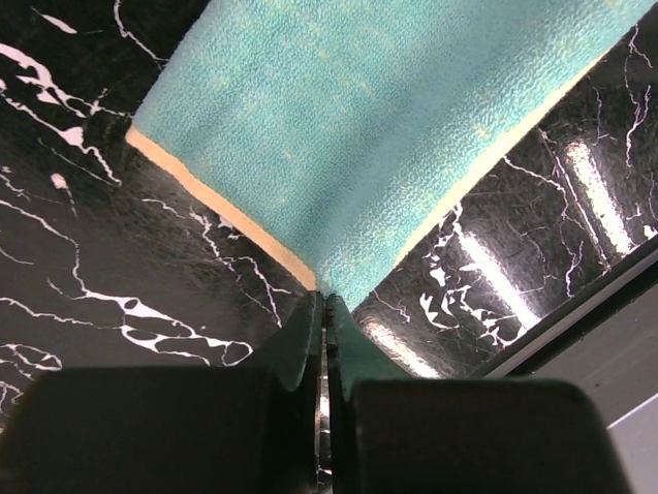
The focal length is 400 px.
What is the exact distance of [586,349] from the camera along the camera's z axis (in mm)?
292

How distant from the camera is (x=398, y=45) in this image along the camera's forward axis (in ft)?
0.494

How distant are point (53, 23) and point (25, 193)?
0.068 m

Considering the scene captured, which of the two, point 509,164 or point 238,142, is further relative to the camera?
point 509,164

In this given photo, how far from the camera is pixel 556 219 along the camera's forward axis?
9.14 inches

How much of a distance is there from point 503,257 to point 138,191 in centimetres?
19.8

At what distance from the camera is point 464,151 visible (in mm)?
144

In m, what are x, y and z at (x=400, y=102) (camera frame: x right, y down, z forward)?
(0.027, -0.055, 0.154)

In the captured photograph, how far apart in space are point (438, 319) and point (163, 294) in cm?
15.9

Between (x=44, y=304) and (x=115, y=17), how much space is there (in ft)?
0.435

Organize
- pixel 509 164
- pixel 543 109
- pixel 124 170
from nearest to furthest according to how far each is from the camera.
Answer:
pixel 543 109, pixel 124 170, pixel 509 164

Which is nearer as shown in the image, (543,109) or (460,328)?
(543,109)

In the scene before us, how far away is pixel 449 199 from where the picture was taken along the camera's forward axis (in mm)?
149

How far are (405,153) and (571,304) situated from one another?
0.640 ft

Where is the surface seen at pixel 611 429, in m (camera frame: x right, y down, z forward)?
(0.248, 0.161, 0.348)

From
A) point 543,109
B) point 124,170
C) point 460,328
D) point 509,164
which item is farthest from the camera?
point 460,328

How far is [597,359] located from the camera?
29.9cm

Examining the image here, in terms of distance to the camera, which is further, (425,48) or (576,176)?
(576,176)

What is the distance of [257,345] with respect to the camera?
22.8 centimetres

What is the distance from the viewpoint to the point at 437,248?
22.4 cm

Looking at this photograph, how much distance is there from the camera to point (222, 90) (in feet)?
0.497

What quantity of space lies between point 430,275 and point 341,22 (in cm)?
14.0

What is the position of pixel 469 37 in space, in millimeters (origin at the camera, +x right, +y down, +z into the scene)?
(51, -75, 144)
